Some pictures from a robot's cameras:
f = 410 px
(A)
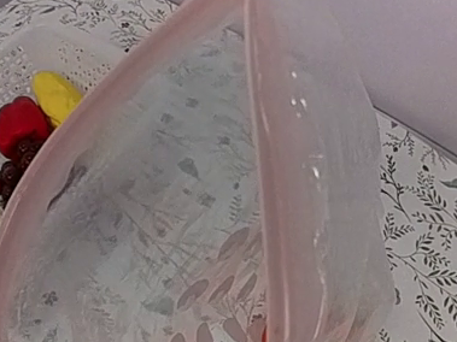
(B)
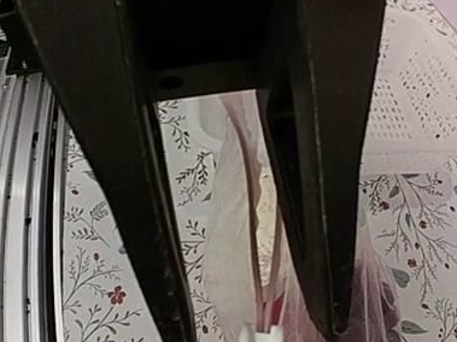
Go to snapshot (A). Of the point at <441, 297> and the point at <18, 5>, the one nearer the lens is the point at <441, 297>.
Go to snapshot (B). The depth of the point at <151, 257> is 0.07 m.
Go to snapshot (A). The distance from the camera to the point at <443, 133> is 0.47 m.
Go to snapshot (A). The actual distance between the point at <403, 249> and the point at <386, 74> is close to 0.21 m.
